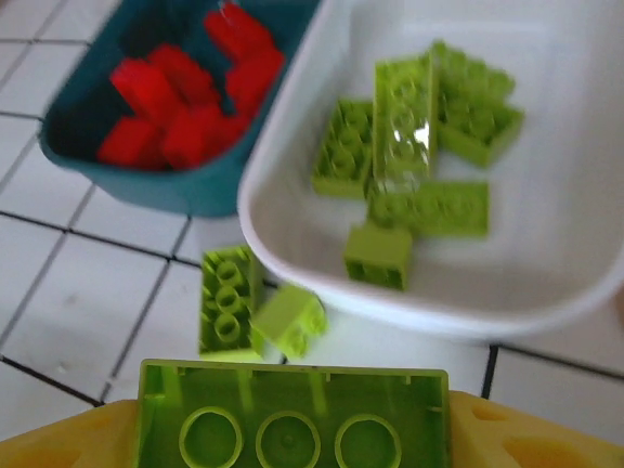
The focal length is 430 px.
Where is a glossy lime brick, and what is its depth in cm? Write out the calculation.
Location: (242, 441)
Edge pixels: (137, 439), (450, 439)
Apparent size = 450 - 137 = 313 px
True size ≈ 5.8 cm
Depth = focal length × true size / apparent size = 430 × 5.8 / 313 = 8.0 cm
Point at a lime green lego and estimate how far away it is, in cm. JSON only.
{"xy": [293, 316], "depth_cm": 21.1}
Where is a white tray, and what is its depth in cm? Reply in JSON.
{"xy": [548, 264], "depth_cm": 21.4}
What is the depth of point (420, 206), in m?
0.236
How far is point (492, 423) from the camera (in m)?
0.076
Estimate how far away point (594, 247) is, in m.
0.175
